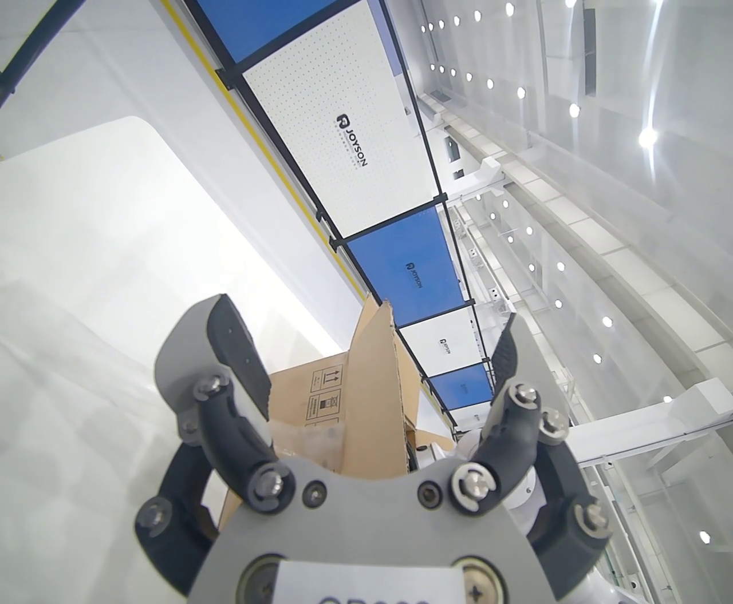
How far is the spot at column 662, row 467 located from the spot at column 121, row 287?
(A) 2.14 m
(B) 4.13 m
(C) 15.33 m
(D) 7.95 m

(D)

Give an estimate of the distance between the spot at column 357, row 143 and the spot at column 256, row 221.
(A) 0.69 m
(B) 1.65 m
(C) 2.56 m
(D) 1.07 m

(D)

In terms of depth, which comes first from the camera: the spot at column 489, row 96 or the spot at column 256, row 221?
(A) the spot at column 256, row 221
(B) the spot at column 489, row 96

(A)

